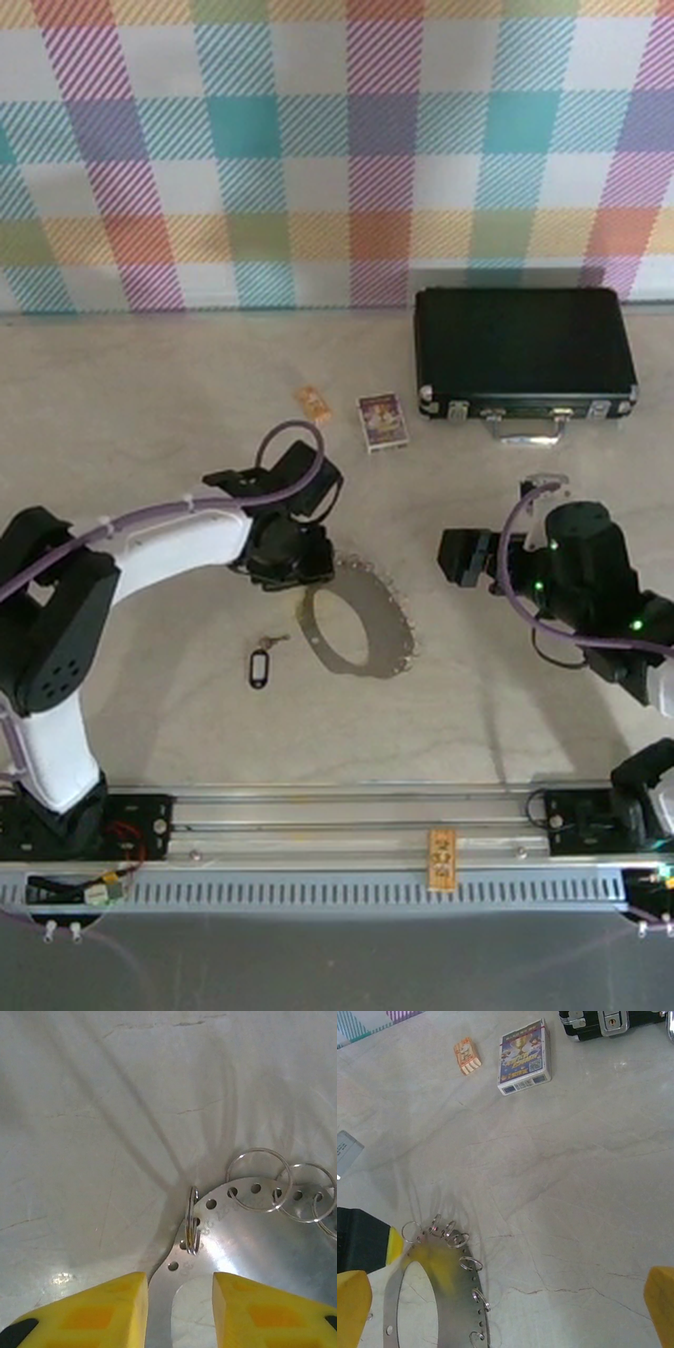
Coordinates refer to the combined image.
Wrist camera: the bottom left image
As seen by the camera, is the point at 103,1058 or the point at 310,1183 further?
the point at 310,1183

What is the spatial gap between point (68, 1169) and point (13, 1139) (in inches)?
0.72

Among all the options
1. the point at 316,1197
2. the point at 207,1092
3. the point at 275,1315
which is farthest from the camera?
the point at 316,1197

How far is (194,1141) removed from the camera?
0.101 metres

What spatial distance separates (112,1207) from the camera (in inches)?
3.99

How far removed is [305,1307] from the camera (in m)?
0.067

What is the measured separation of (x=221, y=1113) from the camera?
0.100m

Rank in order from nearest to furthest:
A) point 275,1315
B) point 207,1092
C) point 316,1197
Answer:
point 275,1315
point 207,1092
point 316,1197

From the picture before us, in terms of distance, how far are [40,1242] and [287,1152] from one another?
0.314ft

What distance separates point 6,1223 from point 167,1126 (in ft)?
0.203

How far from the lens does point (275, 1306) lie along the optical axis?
7.1 cm

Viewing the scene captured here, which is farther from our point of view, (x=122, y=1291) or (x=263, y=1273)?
(x=263, y=1273)

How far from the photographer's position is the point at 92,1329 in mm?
61

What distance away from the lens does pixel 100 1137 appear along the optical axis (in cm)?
9.4

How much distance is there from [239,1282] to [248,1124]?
2.15 inches

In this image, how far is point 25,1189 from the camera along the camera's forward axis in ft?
0.307

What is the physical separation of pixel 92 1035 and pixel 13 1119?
0.035 meters

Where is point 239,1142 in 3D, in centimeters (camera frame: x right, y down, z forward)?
(2.6, -1.4, 10.4)

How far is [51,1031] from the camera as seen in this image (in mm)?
84

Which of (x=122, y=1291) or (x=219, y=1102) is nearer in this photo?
(x=122, y=1291)

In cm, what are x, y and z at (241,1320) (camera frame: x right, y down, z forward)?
(1.6, 3.1, 6.3)

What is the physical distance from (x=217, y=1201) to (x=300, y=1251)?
0.155 ft

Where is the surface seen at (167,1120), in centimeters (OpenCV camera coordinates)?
(0.0, -2.0, 9.7)
